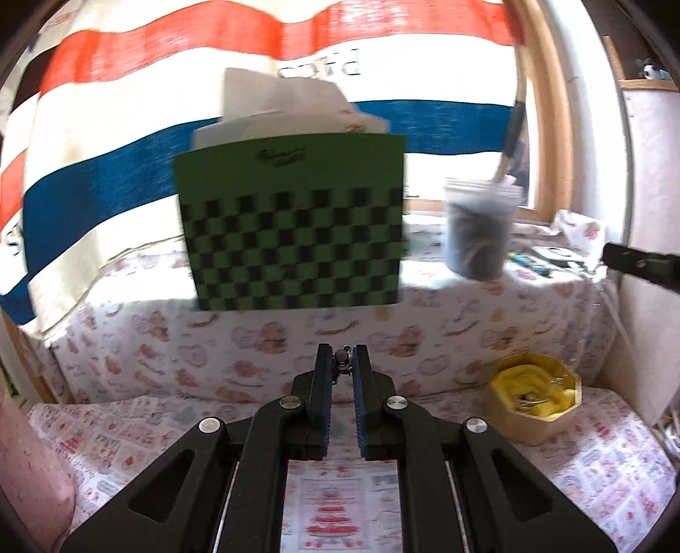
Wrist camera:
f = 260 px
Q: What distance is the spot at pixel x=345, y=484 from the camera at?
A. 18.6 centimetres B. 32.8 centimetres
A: A.
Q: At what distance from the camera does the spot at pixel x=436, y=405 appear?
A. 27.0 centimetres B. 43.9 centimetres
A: A.
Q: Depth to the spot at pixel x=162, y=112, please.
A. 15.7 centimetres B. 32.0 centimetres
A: A.
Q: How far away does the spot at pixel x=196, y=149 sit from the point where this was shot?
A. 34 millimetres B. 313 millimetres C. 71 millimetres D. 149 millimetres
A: D.
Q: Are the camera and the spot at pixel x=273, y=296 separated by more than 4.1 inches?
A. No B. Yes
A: B.
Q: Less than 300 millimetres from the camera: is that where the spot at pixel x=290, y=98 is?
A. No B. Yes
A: B.
